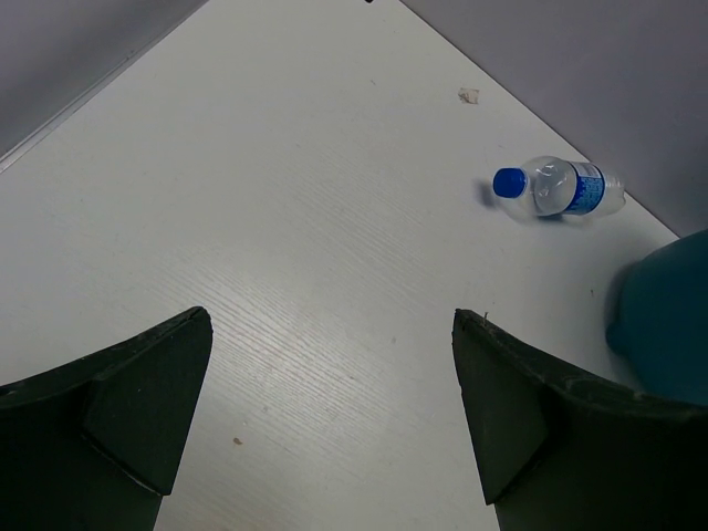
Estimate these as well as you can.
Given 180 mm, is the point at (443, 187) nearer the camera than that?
no
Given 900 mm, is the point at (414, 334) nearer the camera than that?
yes
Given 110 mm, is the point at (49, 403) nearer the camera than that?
yes
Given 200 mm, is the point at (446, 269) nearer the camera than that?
no
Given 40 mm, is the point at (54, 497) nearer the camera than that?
no
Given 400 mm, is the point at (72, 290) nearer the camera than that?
yes
